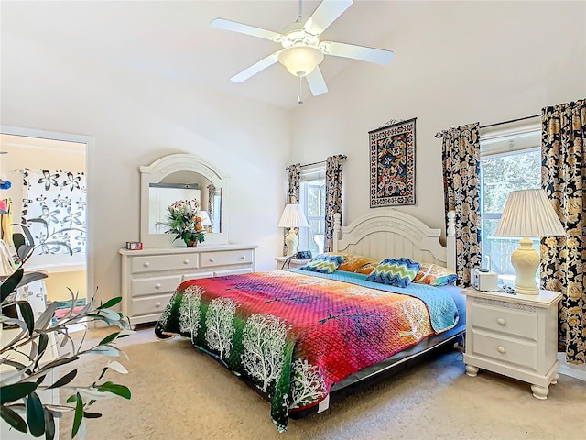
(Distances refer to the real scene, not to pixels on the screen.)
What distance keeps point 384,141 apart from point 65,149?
4.87 meters

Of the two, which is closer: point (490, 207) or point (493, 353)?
point (493, 353)

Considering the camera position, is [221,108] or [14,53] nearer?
[14,53]

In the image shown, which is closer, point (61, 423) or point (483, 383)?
point (61, 423)

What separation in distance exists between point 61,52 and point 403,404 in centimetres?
476

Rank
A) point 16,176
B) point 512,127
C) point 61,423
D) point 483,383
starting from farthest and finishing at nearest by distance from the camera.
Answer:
point 16,176, point 512,127, point 483,383, point 61,423

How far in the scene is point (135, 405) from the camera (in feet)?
7.35

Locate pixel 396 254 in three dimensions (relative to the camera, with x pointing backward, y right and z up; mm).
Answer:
(-3889, 1199, -400)

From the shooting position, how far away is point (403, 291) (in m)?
2.90

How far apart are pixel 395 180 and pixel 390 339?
2220mm

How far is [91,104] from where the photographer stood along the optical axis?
3.91 meters

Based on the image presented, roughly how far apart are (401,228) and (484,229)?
2.75ft

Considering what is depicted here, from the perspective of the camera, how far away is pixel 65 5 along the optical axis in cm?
313

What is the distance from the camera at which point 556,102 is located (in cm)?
279

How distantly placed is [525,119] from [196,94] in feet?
12.8

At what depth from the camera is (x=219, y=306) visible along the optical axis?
266 centimetres

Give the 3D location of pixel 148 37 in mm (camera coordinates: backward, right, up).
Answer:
(-3631, -1567, 1984)

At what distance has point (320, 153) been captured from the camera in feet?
16.6

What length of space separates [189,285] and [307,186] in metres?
2.81

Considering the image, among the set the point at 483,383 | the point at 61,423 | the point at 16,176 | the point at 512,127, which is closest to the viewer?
the point at 61,423

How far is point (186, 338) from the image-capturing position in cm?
336

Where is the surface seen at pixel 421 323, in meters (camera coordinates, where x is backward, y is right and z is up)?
(-2.58, 0.99, -0.80)

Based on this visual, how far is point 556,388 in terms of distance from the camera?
250 cm
